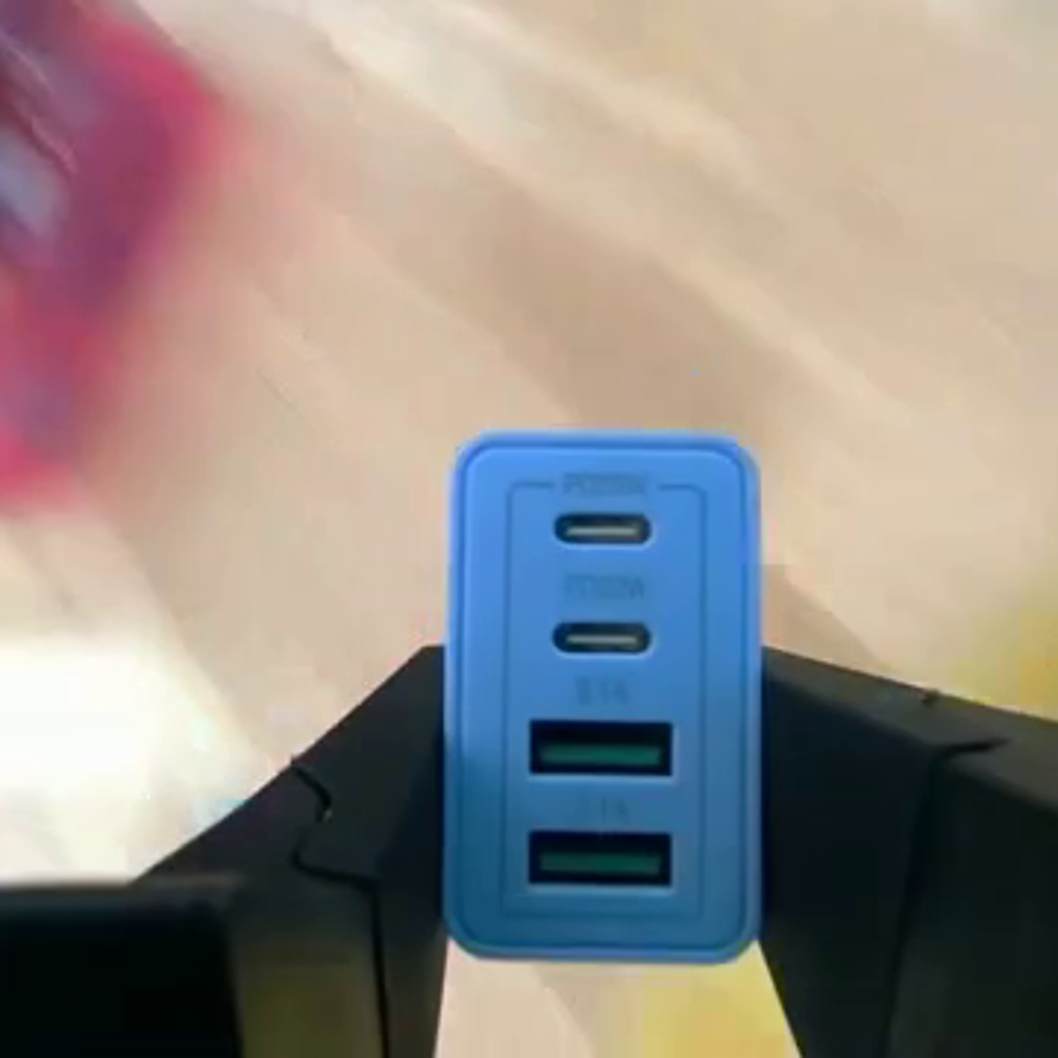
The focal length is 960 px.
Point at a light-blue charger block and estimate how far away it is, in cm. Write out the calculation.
Position in the image: (606, 692)
Edge pixels: (602, 433), (602, 959)
Size in the image = 959 - 433 = 526 px
Real size ≈ 4.5 cm
Depth = focal length × real size / size in the image = 960 × 4.5 / 526 = 8.2 cm
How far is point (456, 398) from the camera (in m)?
0.336
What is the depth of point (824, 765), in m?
0.073
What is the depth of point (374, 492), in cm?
35.6
